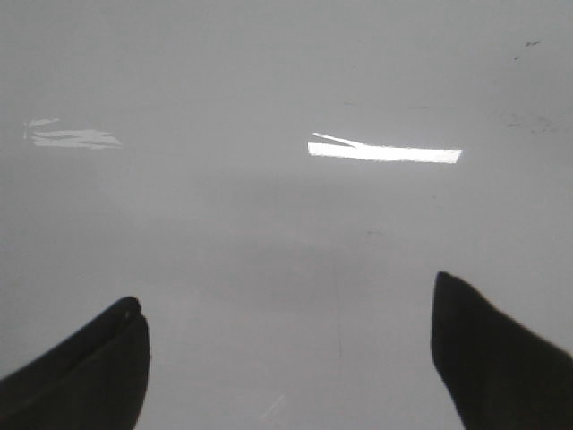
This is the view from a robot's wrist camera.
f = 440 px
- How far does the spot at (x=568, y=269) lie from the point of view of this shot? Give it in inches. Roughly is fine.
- Estimated at 13 in.
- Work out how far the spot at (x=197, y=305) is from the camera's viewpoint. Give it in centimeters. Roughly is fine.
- Looks like 37 cm.
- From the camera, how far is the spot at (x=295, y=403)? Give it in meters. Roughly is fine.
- That's 0.36 m.
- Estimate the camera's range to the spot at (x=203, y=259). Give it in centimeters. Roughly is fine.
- It's 37 cm away.
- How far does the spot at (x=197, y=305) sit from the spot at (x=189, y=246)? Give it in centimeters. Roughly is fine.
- I get 5 cm.
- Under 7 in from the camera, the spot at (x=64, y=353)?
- Yes
